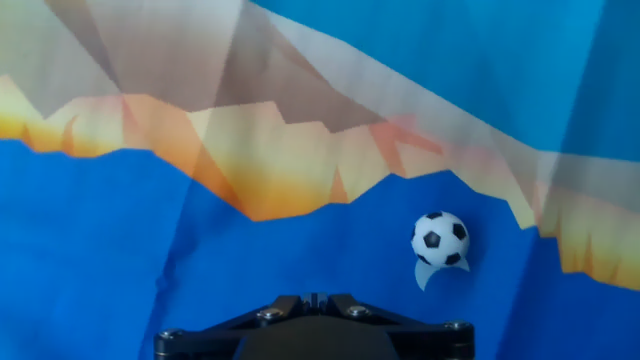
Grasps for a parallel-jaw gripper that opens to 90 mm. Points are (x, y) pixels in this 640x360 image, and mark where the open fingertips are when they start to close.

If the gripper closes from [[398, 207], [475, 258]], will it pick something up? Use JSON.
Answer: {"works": true}

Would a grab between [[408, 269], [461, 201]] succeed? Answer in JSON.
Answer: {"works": true}

